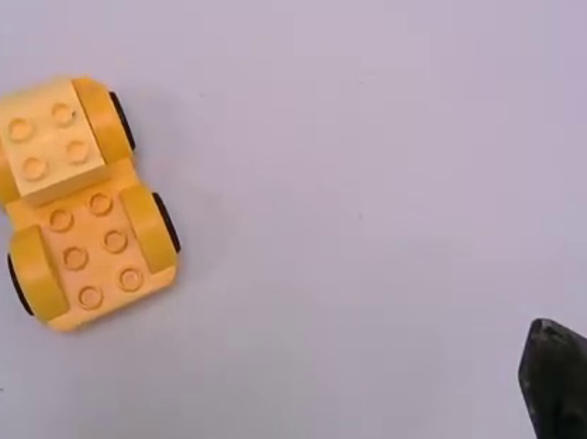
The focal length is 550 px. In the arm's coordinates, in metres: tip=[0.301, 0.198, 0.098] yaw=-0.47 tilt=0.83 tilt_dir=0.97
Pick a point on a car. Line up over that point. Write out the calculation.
Car: at (95, 245)
Where the gripper would land: (208, 359)
Offset right in the picture ≈ -0.045 m
Offset up in the picture ≈ 0.041 m
Picture right, in the arm's axes = (cos(yaw), sin(yaw)) = (cos(-0.47), sin(-0.47)) = (0.892, -0.453)
Picture up, in the arm's axes = (-sin(yaw), cos(yaw)) = (0.453, 0.892)
Move = offset right × picture right + offset up × picture up = -0.045 × (0.892, -0.453) + 0.041 × (0.453, 0.892) = (-0.022, 0.057) m
Goal = tip + move = (0.301, 0.198) + (-0.022, 0.057) = (0.279, 0.255) m
Length of the move = √((-0.022)² + 0.057²) = 0.061 m
Lined up to begin with (within 0.02 m)? 0.061 ≥ 0.02, so no
